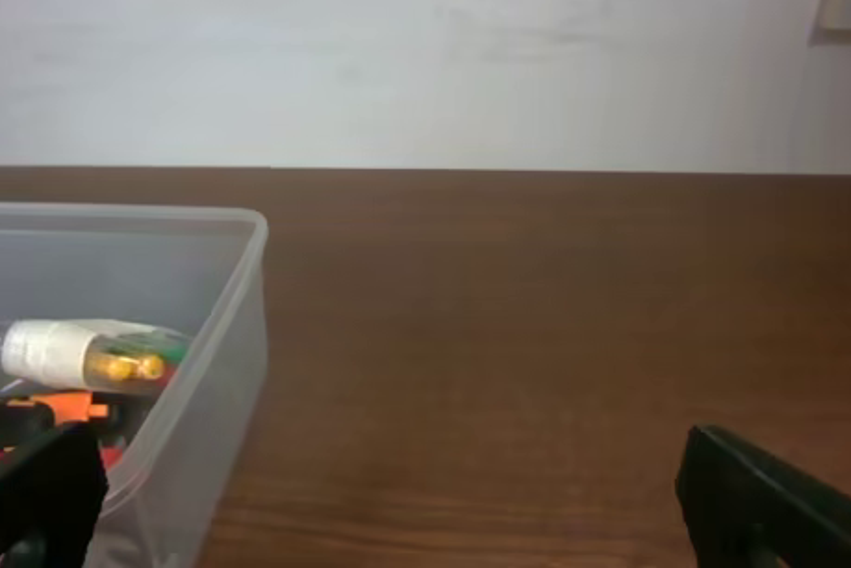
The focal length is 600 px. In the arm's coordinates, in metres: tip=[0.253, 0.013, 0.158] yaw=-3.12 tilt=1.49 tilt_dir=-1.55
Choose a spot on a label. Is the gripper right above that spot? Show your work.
Label: pixel (45, 344)
Where the gripper would land: below the image
Offset right in the image ≈ -0.171 m
Offset up in the image ≈ 0.168 m
Image right, in the arm's axes = (cos(yaw), sin(yaw)) = (cos(-3.12), sin(-3.12)) = (-1.000, -0.022)
Image up, in the arm's axes = (-sin(yaw), cos(yaw)) = (0.022, -1.000)
Move = offset right * image right + offset up * image up = -0.171 * (-1.000, -0.022) + 0.168 * (0.022, -1.000) = (0.175, -0.164) m
New position = tip + move = (0.253, 0.013) + (0.175, -0.164) = (0.428, -0.151) m
Distance to move = sqrt(0.175^2 + (-0.164)^2) = 0.240 m
Lined up (within 0.02 m)? 0.240 >= 0.02, so no
